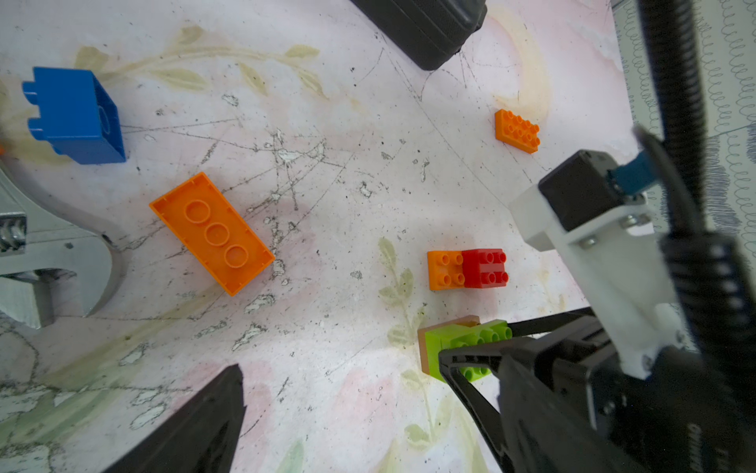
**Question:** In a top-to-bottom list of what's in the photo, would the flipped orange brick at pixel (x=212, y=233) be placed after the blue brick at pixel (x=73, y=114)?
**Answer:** Yes

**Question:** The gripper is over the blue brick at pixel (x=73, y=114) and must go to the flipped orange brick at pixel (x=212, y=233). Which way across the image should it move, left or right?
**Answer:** Right

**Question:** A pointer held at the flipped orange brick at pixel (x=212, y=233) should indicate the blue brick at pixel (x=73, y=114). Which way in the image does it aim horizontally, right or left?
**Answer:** Left

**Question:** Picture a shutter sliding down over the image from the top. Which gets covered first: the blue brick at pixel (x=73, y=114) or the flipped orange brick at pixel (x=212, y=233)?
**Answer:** The blue brick

